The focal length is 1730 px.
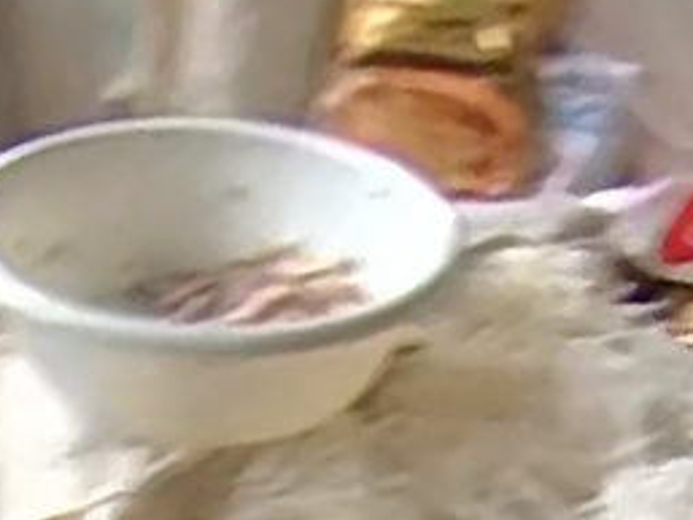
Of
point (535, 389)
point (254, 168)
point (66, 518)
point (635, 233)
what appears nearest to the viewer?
point (66, 518)

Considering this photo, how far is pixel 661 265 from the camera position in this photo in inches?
45.21

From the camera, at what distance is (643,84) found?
129.1 cm

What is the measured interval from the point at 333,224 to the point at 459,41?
12.32 inches

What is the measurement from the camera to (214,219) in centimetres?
103.8

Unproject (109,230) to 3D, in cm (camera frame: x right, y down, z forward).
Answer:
(-13.8, -1.7, 101.4)

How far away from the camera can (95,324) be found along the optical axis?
0.793 m

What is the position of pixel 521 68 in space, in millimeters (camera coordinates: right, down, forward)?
(128, -140, 1262)

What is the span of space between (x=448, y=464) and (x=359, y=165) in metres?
0.191

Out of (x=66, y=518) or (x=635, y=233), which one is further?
(x=635, y=233)

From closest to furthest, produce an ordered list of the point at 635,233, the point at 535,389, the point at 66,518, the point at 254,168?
the point at 66,518
the point at 535,389
the point at 254,168
the point at 635,233

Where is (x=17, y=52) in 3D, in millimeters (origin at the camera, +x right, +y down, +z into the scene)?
(-239, -151, 1264)

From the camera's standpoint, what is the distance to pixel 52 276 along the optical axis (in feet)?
3.348

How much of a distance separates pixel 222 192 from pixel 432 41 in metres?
0.309

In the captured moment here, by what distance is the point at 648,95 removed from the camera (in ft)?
4.278

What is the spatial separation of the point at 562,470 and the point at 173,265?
0.289 m

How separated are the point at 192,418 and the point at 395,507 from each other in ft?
0.413

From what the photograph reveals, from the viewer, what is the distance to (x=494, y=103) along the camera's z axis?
4.143 ft

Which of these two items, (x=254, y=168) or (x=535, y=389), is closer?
(x=535, y=389)

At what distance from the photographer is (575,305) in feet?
3.176

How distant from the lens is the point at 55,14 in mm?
1277

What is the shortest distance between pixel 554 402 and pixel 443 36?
18.09 inches
